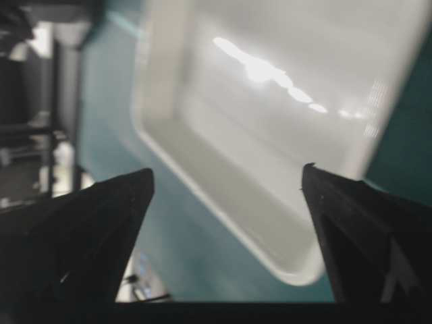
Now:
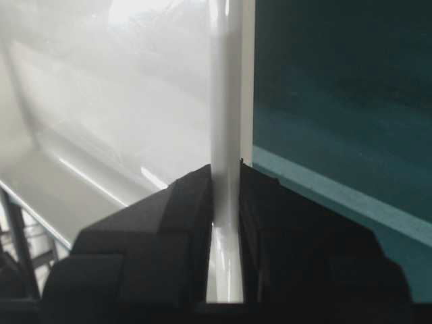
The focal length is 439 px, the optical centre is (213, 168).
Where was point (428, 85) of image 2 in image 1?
out of view
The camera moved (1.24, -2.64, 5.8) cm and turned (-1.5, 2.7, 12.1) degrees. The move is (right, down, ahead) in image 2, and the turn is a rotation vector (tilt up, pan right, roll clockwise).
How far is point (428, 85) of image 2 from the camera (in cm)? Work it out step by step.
In image 1: out of view, so can't triangulate
Estimated depth ~ 17.8 cm
